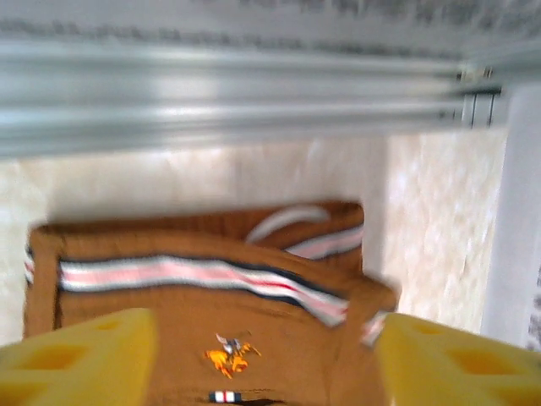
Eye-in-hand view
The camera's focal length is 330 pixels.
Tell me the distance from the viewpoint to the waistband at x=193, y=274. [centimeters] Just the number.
18.1
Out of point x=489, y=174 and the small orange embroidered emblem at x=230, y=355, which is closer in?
small orange embroidered emblem at x=230, y=355
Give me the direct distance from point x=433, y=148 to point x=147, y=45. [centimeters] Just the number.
24.4
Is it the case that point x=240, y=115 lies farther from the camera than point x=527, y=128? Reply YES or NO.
NO
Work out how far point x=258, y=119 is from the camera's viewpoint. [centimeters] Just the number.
21.7
